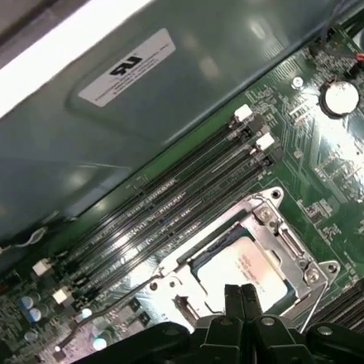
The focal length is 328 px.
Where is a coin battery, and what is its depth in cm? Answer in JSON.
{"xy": [340, 96], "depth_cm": 19.5}
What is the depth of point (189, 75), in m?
0.13
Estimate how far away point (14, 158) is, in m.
0.10
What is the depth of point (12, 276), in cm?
20.6
